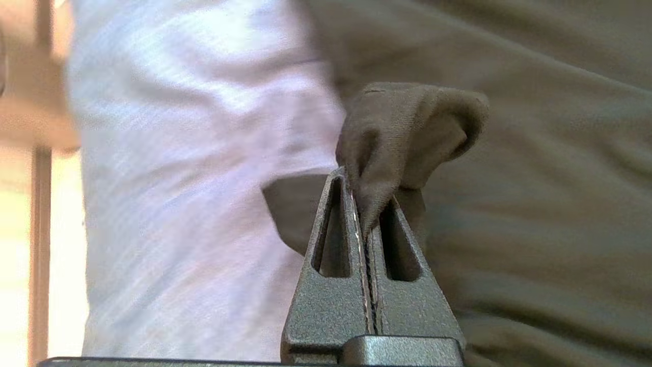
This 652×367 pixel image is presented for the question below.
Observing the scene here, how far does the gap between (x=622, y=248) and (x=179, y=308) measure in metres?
0.26

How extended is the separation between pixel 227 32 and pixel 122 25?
0.09 m

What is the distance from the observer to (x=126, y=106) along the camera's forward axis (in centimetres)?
23.7

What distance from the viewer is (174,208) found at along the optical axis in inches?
8.58

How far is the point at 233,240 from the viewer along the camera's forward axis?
20.9 cm

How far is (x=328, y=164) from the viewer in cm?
21.5

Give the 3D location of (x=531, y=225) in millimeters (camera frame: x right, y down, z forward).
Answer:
(122, 22, 194)

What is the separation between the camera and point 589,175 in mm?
196

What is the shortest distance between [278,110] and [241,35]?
66 mm

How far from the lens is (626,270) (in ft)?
0.59

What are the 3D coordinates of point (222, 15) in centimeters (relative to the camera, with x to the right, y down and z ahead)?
(-7.7, -12.8, 24.3)

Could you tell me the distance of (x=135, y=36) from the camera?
24.7cm

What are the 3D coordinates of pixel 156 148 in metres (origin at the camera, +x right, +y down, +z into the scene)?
(-0.119, -0.028, 0.229)

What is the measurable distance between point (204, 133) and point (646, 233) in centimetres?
27.5

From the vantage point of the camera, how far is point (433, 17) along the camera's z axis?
0.720 feet

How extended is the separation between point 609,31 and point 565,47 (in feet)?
0.09

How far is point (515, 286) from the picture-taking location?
186mm

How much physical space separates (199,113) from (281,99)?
0.193 ft
